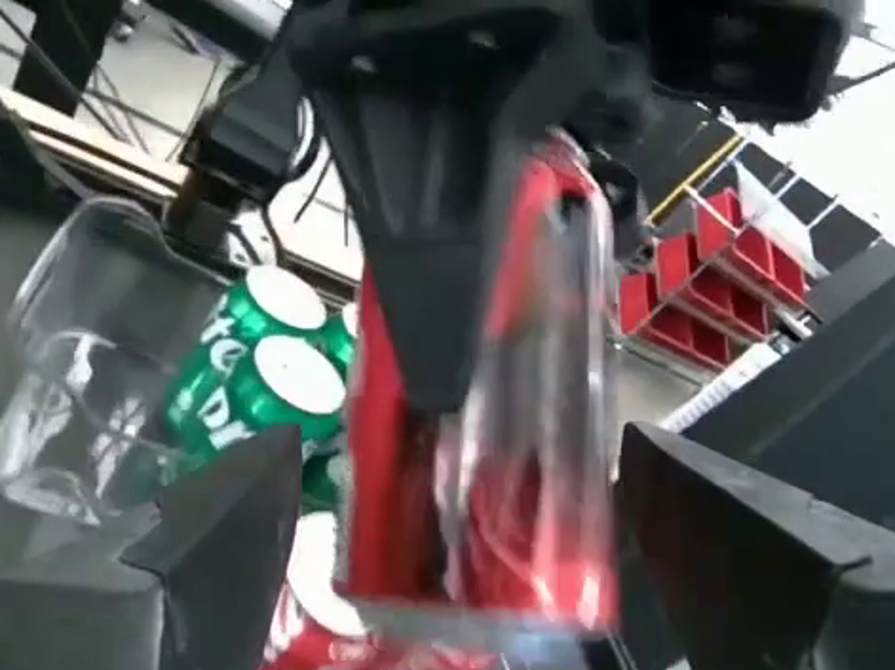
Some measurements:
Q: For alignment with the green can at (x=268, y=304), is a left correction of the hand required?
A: Yes
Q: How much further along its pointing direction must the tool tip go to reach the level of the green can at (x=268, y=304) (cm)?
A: Close to 25.2 cm.
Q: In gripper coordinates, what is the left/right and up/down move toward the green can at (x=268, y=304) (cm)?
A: Go 9.1 cm to the left and 5.1 cm down.
